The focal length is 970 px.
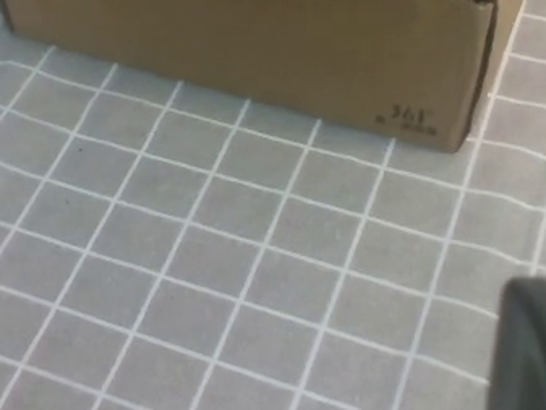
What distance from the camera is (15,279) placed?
0.55m

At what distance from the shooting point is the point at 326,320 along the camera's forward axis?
53.7 cm

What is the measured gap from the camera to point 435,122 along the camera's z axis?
58.2 cm

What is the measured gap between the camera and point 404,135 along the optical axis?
0.60 m

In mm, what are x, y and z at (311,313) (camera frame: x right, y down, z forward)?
(21, 59, 540)

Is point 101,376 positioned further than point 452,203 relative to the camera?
No

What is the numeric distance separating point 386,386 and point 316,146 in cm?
16.2

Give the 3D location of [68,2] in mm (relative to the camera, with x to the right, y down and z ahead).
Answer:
(-131, -131, 617)

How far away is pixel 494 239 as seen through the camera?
1.862 ft

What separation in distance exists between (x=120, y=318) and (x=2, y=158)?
143 millimetres

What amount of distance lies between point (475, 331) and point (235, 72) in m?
0.21

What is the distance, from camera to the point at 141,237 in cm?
56.9

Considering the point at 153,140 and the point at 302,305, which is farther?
the point at 153,140

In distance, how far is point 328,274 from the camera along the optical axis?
0.55m

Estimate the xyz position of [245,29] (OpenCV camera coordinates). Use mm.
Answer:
(-16, -104, 574)

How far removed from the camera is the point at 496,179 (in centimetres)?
59.1

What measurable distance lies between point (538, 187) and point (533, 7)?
151mm

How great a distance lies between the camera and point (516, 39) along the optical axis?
657 mm

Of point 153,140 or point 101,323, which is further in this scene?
point 153,140

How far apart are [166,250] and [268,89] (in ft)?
0.41

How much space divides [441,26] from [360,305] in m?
0.16
